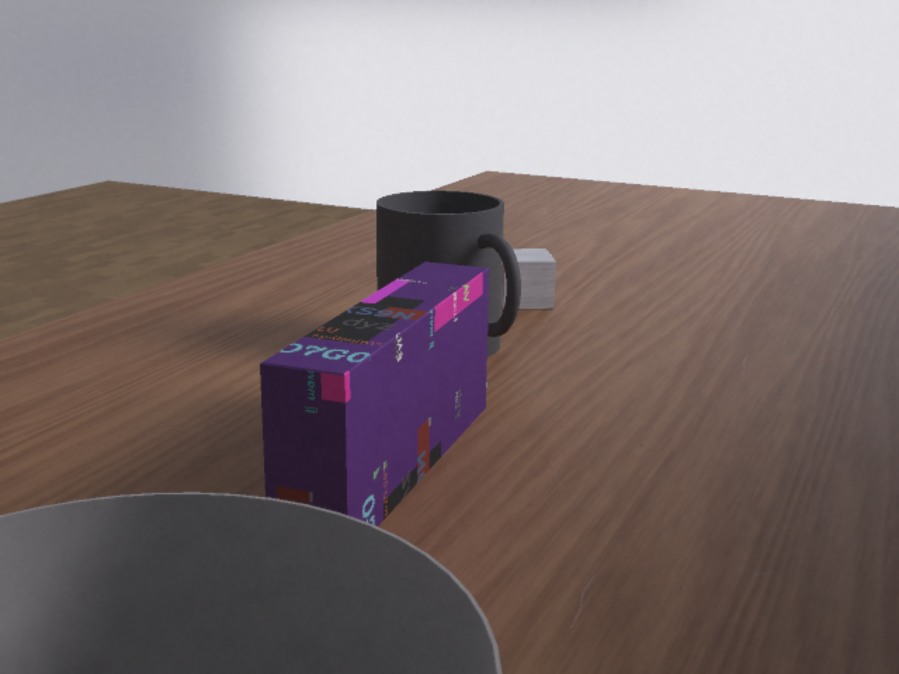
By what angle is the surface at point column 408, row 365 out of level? 90 degrees.
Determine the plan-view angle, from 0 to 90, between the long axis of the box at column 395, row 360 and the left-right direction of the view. 70 degrees.
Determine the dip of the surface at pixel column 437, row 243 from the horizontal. 90 degrees.
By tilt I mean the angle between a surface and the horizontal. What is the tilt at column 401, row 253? 90 degrees.
